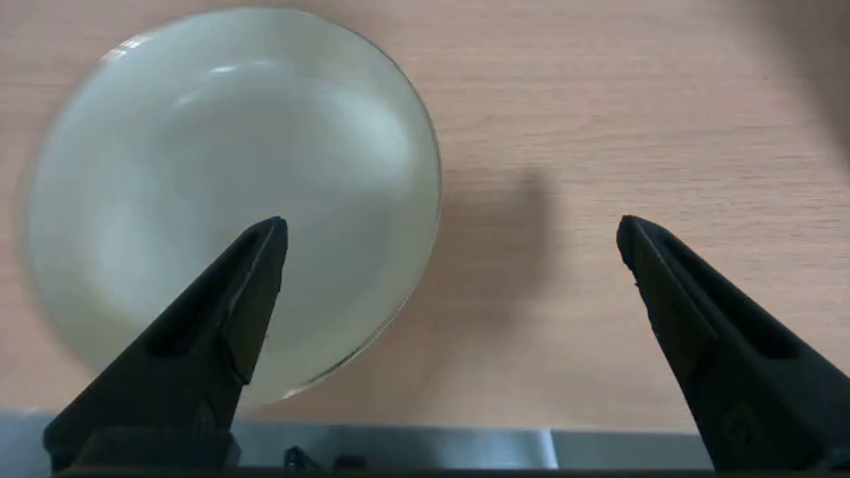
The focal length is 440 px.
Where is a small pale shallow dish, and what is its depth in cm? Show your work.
Location: (227, 199)
Edge pixels: (37, 160), (433, 240)
Apparent size = sqrt((433 - 37)^2 + (240 - 160)^2) = 404 px
Physical size: about 16.5 cm
Distance from the camera = focal length * physical size / apparent size = 440 * 16.5 / 404 = 18.0 cm
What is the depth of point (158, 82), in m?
0.186
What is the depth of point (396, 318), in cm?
15.7
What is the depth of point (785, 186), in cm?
16.9
